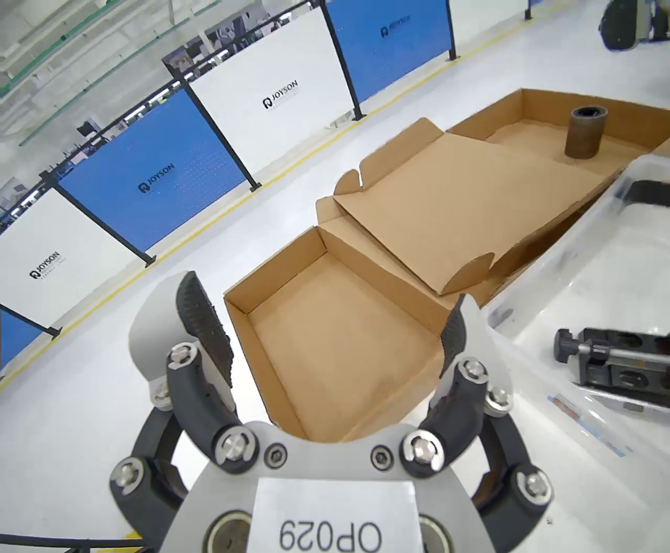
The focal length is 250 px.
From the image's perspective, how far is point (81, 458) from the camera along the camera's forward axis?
1296mm

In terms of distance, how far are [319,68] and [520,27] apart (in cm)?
276.6

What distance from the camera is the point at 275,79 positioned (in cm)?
220.3

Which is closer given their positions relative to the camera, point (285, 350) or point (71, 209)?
point (285, 350)

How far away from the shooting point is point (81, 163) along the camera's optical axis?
1958mm

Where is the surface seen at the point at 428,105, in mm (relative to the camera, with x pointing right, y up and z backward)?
(978, 1620, -2243)

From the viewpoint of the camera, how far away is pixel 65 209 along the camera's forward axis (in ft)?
6.735

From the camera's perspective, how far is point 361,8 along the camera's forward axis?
6.946 ft

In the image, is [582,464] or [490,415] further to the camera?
[582,464]

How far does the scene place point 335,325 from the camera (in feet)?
1.259

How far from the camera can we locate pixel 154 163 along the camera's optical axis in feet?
7.221

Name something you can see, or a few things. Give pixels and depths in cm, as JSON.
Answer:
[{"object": "tray", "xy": [571, 272], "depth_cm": 27.7}]

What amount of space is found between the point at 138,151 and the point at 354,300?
264.9 centimetres

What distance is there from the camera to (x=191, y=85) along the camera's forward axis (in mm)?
1977

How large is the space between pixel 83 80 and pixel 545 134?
468.9cm

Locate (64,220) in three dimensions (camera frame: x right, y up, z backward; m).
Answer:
(-2.314, 0.540, -2.086)

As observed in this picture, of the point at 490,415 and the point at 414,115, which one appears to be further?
the point at 414,115

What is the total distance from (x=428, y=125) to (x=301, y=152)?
251.4 centimetres
